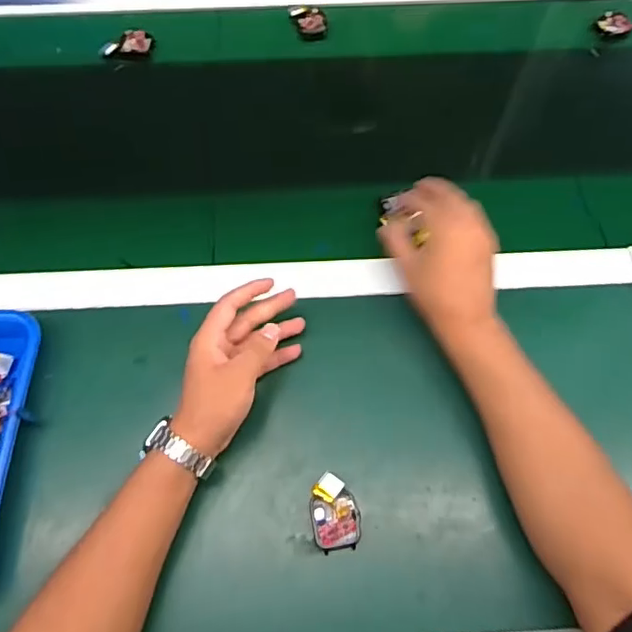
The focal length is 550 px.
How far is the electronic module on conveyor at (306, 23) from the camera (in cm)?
72.5
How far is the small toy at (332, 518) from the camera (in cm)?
46.2
